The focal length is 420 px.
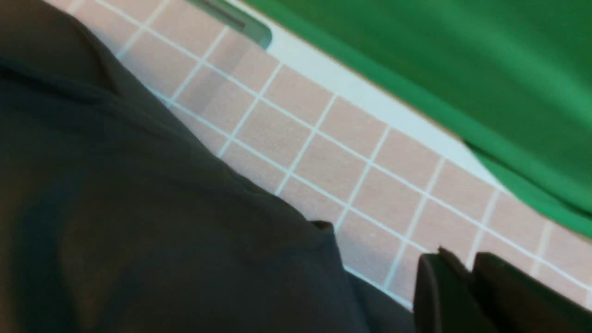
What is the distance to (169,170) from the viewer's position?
27.4 centimetres

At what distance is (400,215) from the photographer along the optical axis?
298mm

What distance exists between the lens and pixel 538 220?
1.036ft

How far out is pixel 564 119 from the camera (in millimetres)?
285

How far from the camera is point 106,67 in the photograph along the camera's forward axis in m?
0.284

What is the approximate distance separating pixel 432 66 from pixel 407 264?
14.3 centimetres

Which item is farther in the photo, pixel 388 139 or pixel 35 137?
pixel 388 139

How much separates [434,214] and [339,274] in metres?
0.085

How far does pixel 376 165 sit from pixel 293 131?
0.066 m

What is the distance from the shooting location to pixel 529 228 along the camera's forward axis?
31.2cm

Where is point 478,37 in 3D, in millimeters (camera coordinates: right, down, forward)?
(111, -88, 270)

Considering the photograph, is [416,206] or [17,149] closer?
[17,149]

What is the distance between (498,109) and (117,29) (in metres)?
0.282

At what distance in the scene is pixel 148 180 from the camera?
0.269 meters

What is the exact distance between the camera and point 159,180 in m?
0.271

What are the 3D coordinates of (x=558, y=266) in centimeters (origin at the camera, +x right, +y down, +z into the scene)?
(18.5, 6.7, 30.7)

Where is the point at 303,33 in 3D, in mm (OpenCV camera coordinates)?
(-1, -111, 330)

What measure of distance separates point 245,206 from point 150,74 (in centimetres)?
11.8

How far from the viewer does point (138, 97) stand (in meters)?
0.286

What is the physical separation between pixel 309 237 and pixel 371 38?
0.156 meters

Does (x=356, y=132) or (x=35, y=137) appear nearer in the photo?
(x=35, y=137)
